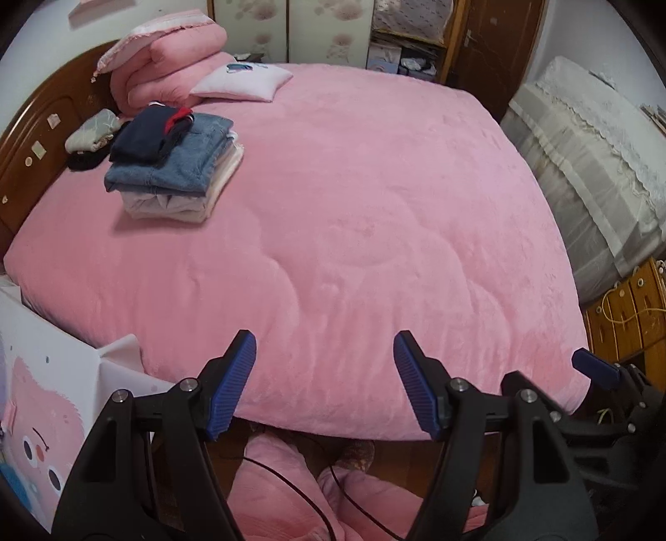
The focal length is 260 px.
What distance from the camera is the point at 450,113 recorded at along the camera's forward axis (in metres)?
1.099

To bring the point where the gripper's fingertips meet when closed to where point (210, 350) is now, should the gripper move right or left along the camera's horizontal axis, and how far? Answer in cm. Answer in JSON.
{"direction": "left", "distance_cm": 23.0}

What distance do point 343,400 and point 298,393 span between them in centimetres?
8.1

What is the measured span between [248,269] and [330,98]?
3.277ft

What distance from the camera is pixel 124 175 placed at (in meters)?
0.473

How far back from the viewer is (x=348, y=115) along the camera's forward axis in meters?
0.949

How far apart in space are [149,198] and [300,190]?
0.435m

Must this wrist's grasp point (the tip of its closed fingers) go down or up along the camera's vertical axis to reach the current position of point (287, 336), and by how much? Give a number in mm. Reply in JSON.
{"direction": "down", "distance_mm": 97}

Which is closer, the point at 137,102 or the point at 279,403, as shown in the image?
the point at 279,403

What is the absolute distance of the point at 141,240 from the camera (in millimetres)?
567

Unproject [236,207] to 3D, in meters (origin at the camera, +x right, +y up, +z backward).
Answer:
(-0.246, 0.158, -0.640)

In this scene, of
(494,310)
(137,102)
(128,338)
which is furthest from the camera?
(137,102)

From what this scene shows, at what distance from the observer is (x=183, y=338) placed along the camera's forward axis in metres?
0.448

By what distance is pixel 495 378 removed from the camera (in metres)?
0.433

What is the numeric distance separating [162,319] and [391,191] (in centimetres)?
68.1

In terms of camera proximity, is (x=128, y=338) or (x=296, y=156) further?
(x=296, y=156)

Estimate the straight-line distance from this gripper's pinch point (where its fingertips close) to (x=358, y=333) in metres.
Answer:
0.368

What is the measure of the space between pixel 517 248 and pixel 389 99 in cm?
97.6

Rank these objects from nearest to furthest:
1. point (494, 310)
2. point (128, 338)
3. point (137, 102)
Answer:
1. point (128, 338)
2. point (494, 310)
3. point (137, 102)

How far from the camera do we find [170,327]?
45.7 centimetres

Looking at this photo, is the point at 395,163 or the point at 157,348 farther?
the point at 395,163

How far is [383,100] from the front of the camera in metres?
1.080

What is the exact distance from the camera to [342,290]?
528 millimetres

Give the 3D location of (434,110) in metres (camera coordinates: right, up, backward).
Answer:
(0.561, 0.826, -1.089)

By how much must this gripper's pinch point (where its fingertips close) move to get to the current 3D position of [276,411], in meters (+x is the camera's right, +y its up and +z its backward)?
(-0.095, -0.228, -0.274)

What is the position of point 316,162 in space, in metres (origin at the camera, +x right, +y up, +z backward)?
(-0.038, 0.324, -0.753)

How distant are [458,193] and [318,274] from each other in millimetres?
539
